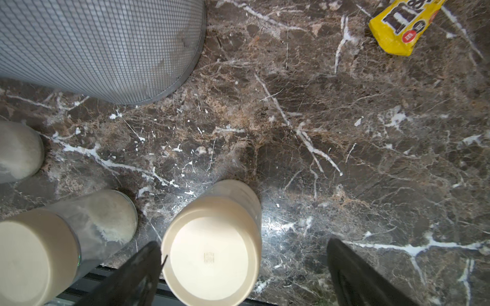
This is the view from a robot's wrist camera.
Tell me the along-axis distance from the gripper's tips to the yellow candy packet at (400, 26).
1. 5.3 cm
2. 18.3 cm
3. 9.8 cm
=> 2. 18.3 cm
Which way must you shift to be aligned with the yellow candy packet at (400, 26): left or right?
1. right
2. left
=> 1. right
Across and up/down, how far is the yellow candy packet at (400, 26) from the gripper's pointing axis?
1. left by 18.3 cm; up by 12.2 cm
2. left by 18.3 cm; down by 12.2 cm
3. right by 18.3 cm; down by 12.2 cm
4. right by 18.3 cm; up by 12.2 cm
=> 4. right by 18.3 cm; up by 12.2 cm
